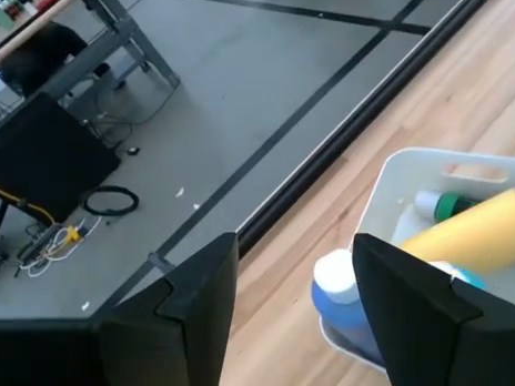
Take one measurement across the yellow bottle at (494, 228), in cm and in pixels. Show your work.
Real size ≈ 4.9 cm
Edges: (482, 202), (510, 263)
Size in the image = √((510 - 482)² + (263 - 202)²) = 67 px
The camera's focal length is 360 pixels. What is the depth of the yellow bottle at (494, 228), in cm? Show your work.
Distance = focal length × real size / size in the image = 360 × 4.9 / 67 = 26.3 cm
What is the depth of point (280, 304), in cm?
39.3
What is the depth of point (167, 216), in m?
1.851
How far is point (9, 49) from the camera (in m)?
1.982
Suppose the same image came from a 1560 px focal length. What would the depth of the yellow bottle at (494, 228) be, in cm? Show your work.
Distance = focal length × real size / size in the image = 1560 × 4.9 / 67 = 114.1 cm
